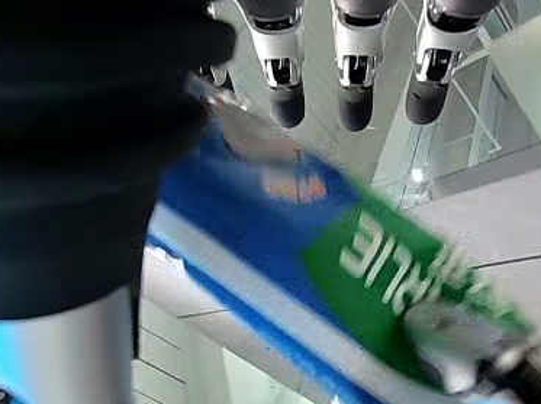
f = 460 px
depth reading for the point at (x=216, y=29) (cm): 7
the point at (x=35, y=109) → the point at (x=216, y=29) length (cm): 3
distance camera to the point at (x=522, y=165) (cm): 61
depth of the point at (x=135, y=165) (cm): 7
farther target (the point at (x=377, y=238), the point at (x=525, y=62)): point at (x=525, y=62)
depth margin the point at (x=306, y=228) over the point at (x=35, y=109) (cm): 11
point-to-point distance the point at (x=522, y=165)–the point at (x=525, y=62) (cm): 17
